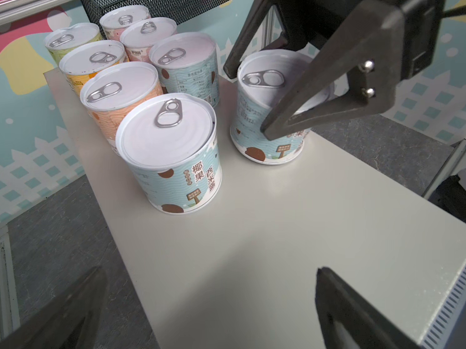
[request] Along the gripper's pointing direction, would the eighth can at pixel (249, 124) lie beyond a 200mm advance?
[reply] no
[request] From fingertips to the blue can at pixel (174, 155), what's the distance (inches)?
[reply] 2.9in
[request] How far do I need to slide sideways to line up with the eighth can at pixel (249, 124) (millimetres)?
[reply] 35mm right
